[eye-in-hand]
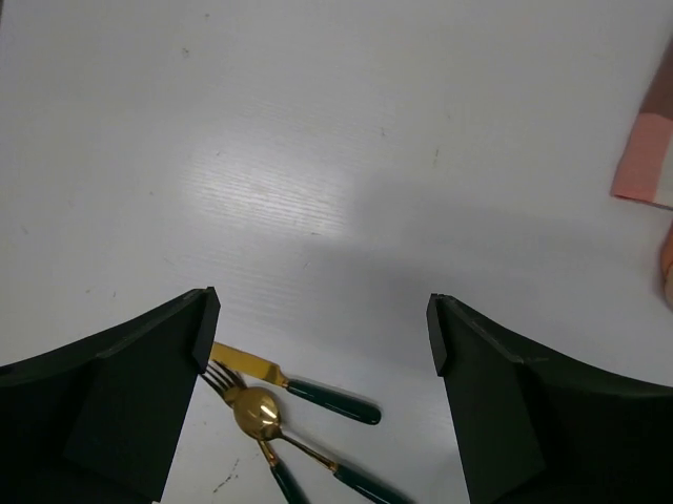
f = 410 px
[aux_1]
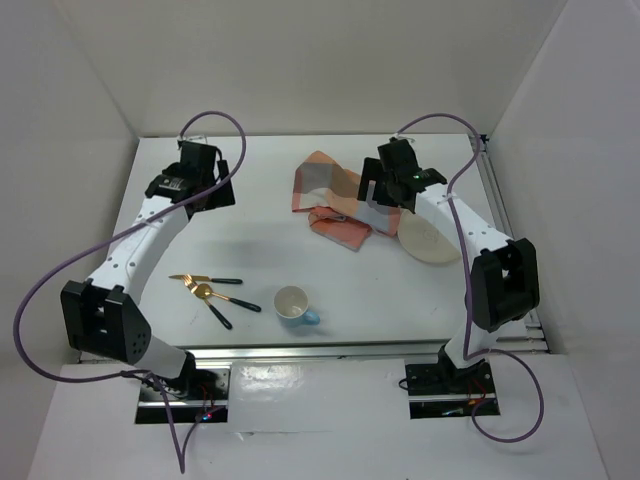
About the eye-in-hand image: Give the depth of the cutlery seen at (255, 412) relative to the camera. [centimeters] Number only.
34.5
